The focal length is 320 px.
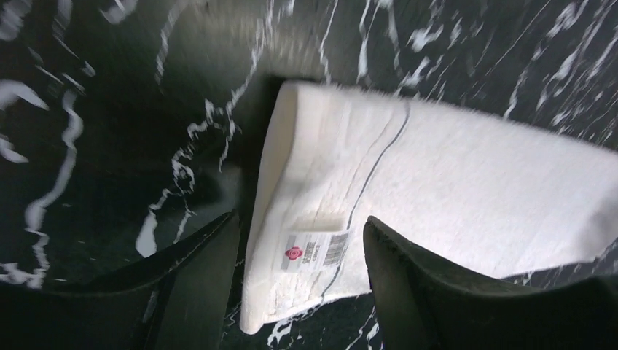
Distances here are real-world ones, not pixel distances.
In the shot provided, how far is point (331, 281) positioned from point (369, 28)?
154 millimetres

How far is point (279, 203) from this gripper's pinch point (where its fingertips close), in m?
0.012

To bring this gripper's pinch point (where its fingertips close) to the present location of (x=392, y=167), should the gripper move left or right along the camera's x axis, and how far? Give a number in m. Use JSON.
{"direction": "right", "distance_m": 0.057}

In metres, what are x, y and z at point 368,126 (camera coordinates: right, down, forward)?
(0.033, -0.026, 0.162)

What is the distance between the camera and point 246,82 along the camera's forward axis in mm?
141

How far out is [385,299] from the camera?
103mm

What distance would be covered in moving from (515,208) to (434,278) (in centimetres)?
27.1

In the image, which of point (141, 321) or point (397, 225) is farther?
point (397, 225)

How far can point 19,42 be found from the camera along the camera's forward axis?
102 millimetres

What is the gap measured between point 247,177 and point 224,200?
1.6cm

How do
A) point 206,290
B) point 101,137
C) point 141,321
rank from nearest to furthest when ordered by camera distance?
point 141,321
point 206,290
point 101,137

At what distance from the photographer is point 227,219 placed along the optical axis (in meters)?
0.130

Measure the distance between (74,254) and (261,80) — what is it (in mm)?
115

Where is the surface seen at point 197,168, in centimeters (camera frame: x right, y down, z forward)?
(-5.0, -0.4, 14.8)

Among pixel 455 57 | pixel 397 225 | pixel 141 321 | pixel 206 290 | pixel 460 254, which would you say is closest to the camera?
pixel 141 321

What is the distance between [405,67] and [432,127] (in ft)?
0.143

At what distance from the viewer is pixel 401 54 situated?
0.171 m

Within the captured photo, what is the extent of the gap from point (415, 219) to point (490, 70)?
113mm

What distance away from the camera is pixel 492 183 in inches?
10.00

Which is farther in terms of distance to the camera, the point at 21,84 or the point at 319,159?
the point at 319,159

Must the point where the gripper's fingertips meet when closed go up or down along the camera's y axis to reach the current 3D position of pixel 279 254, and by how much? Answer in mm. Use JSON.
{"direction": "down", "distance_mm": 22}

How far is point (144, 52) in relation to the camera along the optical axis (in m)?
0.119

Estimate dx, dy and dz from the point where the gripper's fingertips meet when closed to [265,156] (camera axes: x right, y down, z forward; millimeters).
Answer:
(-16, -29, 3)

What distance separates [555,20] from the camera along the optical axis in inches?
8.46

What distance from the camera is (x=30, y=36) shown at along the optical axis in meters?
0.103

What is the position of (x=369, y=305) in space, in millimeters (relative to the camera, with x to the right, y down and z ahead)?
(56, 109, 268)
